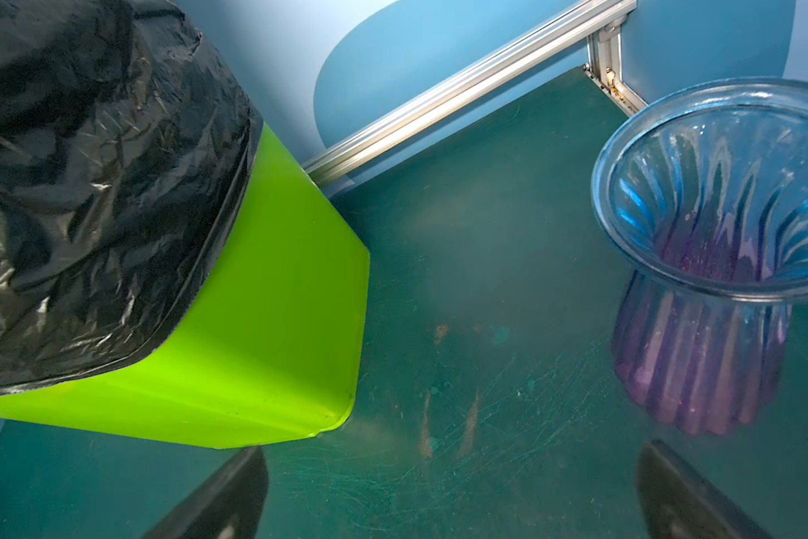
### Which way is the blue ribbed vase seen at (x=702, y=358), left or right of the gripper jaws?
right

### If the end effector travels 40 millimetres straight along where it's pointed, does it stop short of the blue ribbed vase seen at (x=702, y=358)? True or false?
true

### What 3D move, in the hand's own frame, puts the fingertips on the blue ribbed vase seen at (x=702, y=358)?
right: 141 millimetres, down: 52 millimetres, forward: 91 millimetres

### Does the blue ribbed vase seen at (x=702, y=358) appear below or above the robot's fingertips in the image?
above

